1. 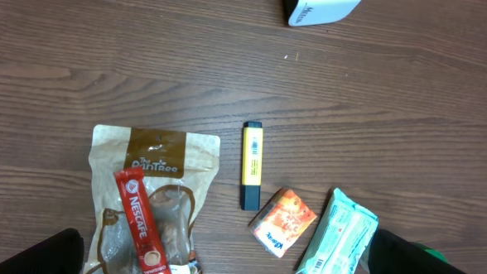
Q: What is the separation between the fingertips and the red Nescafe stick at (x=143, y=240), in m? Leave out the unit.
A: 0.236
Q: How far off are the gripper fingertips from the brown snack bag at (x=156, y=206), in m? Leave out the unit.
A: 0.239
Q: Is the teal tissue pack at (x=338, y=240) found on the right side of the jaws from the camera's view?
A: yes
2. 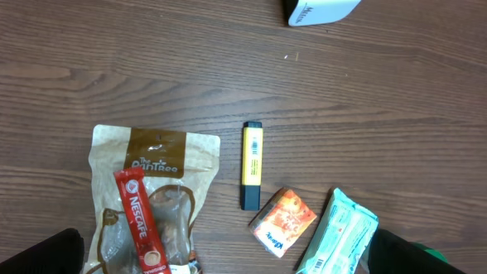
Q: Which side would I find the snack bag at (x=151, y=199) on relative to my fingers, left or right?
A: left
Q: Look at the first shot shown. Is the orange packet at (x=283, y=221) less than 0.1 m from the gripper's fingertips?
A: no
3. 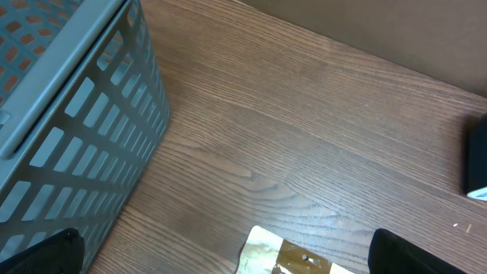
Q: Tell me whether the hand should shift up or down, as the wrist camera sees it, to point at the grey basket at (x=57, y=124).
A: up
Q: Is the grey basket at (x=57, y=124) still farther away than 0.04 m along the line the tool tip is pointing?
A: yes
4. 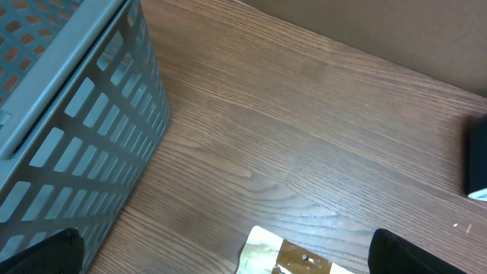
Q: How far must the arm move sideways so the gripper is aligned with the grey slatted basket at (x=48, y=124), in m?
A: 0.096 left
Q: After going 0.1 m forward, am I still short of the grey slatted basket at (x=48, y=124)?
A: no
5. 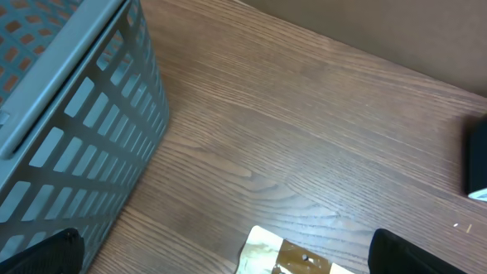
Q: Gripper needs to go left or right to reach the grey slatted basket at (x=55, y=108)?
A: left
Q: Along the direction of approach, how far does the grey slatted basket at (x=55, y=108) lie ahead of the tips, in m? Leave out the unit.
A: 0.072
